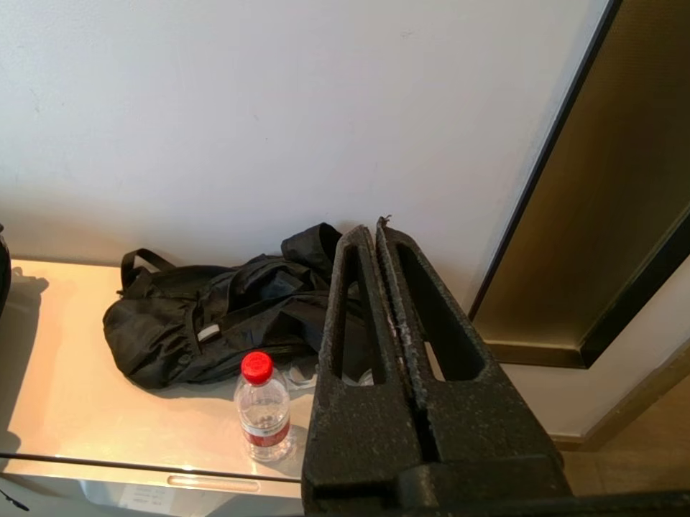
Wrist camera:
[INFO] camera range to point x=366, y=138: 0.621 m
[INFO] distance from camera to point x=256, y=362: 0.462 m
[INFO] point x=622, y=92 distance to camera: 0.578 m
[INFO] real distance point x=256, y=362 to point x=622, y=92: 0.530 m
